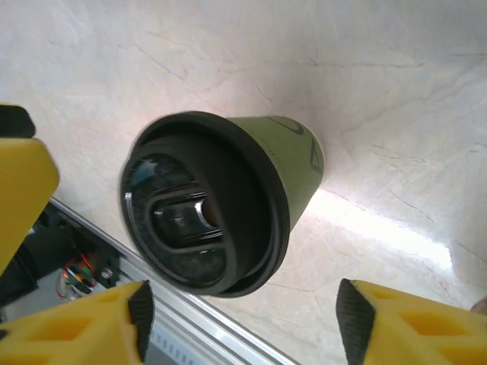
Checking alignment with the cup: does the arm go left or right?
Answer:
left
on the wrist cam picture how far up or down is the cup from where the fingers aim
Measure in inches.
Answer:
0.9 up
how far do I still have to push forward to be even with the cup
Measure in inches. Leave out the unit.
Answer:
0.8
